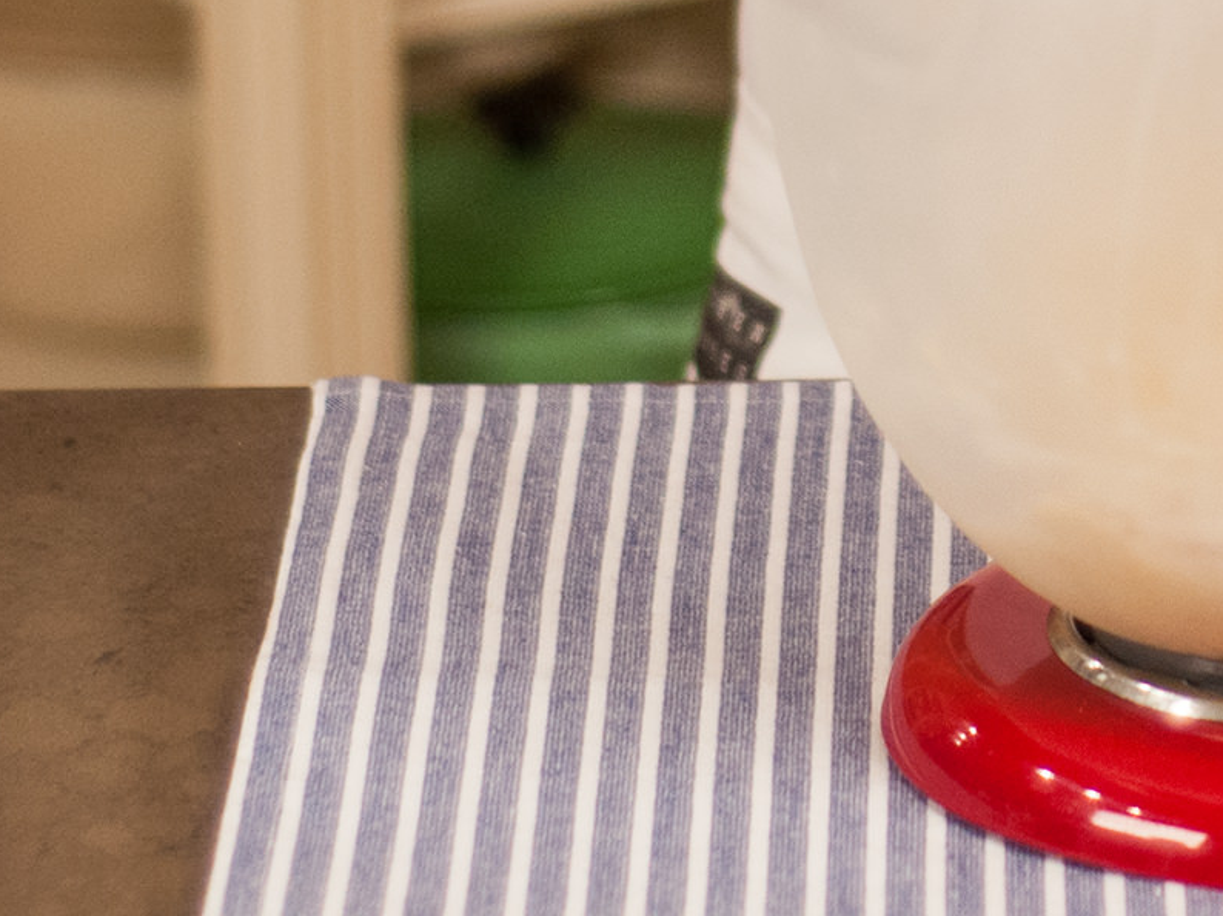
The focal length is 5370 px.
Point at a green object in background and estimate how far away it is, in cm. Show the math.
Position in the image: (561, 236)
Edge pixels: (416, 277), (721, 191)
Span in pixels = sqrt((721 - 416)^2 + (277 - 191)^2) = 317 px
Actual span: about 13.4 cm
Depth = focal length * actual span / span in pixels = 5370 * 13.4 / 317 = 227.0 cm
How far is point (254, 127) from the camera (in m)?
2.088
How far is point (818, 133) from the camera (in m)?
1.073
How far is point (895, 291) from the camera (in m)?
1.076
